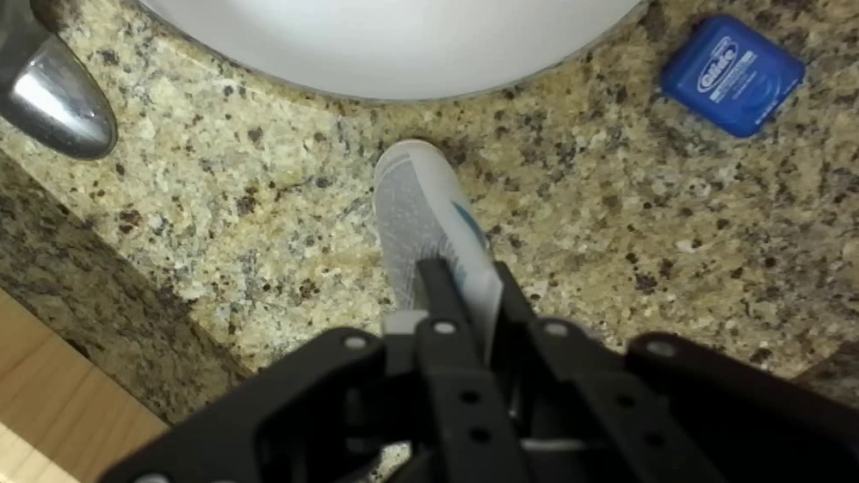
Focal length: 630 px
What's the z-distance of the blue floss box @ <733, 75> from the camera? ~28.4 centimeters
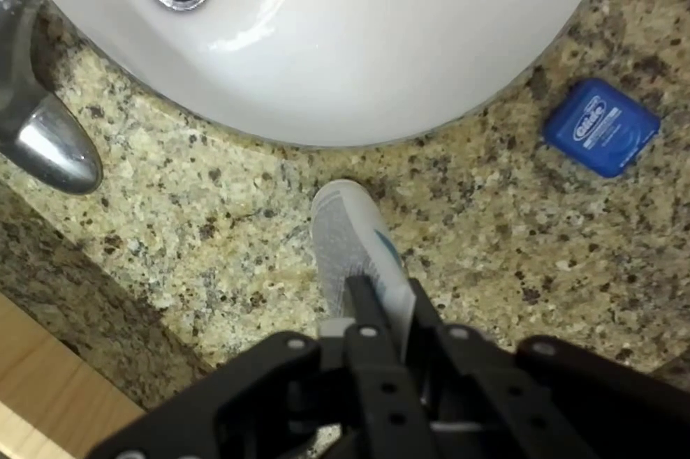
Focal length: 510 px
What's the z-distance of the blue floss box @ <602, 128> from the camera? ~28.5 centimeters
